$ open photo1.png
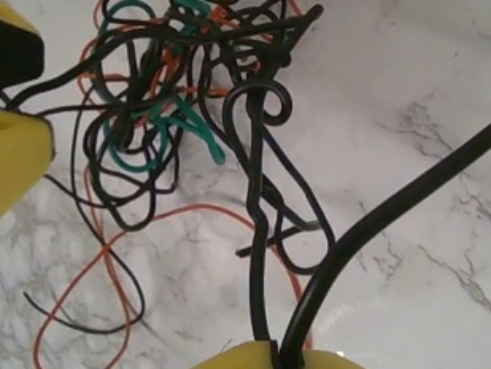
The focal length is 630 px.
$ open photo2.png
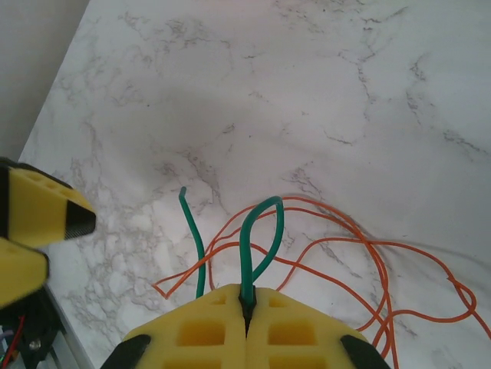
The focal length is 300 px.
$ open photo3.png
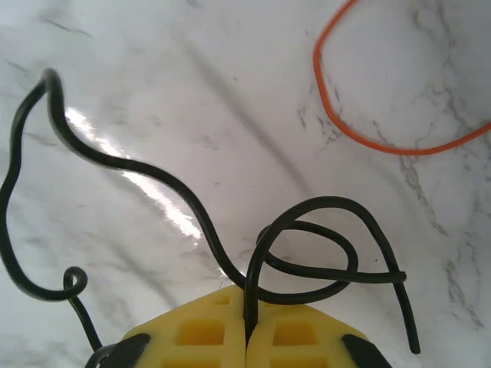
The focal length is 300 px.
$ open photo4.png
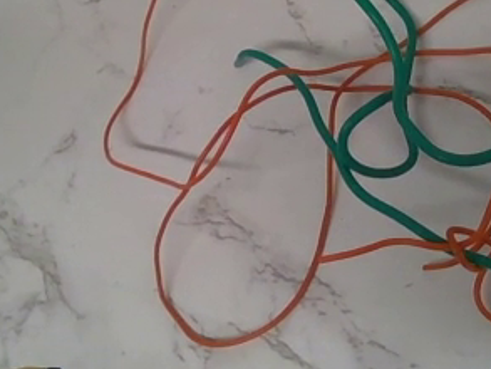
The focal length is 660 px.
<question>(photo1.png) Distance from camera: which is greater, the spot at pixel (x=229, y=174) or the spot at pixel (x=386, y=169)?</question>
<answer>spot at pixel (x=229, y=174)</answer>
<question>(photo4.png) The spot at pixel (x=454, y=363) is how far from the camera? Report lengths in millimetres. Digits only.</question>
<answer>187</answer>
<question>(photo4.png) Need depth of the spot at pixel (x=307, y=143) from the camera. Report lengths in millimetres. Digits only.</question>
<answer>230</answer>
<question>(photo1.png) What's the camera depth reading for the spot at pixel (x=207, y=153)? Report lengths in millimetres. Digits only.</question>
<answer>274</answer>
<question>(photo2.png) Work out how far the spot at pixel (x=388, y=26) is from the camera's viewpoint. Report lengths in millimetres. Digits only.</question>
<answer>210</answer>
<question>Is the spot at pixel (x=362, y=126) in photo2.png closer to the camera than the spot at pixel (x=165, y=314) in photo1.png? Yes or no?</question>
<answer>yes</answer>
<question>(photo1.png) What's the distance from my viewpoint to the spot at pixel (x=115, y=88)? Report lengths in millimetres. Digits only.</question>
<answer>314</answer>
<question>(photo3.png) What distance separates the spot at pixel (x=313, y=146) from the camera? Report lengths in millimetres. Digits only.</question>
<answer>100</answer>
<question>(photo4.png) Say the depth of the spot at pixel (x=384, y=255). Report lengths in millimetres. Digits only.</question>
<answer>205</answer>
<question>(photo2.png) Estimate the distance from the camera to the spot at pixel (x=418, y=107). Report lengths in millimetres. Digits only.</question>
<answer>187</answer>
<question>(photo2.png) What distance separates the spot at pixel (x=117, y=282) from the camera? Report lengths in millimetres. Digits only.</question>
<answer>313</answer>
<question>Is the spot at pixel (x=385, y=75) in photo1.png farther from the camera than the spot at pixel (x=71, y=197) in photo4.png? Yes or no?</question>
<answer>no</answer>
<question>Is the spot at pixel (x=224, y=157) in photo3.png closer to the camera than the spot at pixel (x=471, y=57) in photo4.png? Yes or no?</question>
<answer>yes</answer>
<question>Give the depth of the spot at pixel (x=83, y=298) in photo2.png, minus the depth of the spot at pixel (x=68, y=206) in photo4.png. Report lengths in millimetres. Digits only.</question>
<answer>58</answer>
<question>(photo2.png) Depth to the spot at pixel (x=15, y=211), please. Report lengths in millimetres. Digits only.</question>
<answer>196</answer>
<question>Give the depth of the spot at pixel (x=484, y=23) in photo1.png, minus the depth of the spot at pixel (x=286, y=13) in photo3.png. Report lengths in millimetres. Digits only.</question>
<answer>102</answer>
